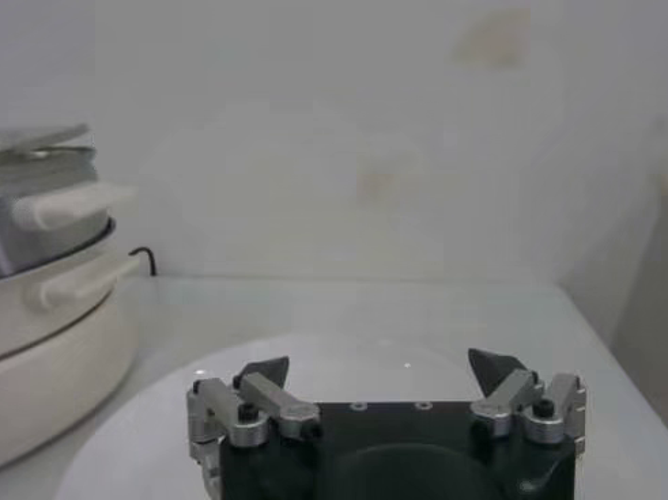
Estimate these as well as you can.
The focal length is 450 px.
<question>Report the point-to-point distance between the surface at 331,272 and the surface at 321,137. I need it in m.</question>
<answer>0.19</answer>
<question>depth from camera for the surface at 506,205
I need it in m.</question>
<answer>0.60</answer>
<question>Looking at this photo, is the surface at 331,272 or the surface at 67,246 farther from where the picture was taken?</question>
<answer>surface at 331,272</answer>
